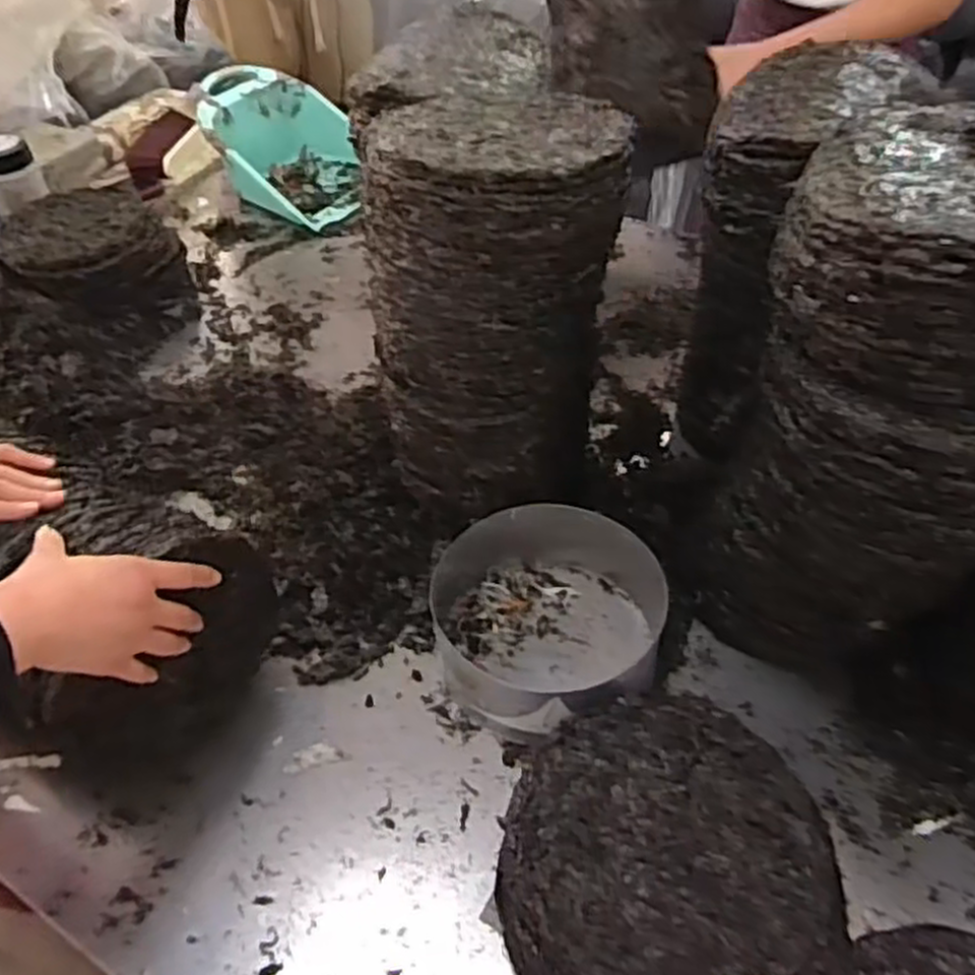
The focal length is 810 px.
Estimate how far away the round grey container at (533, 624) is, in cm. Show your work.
Endpoints: (538, 503), (538, 740)
Physical span ≈ 21.6 cm
Apparent span = 740 - 503 = 237 px
Distance from the camera = focal length × physical span / apparent span = 810 × 21.6 / 237 = 73.8 cm
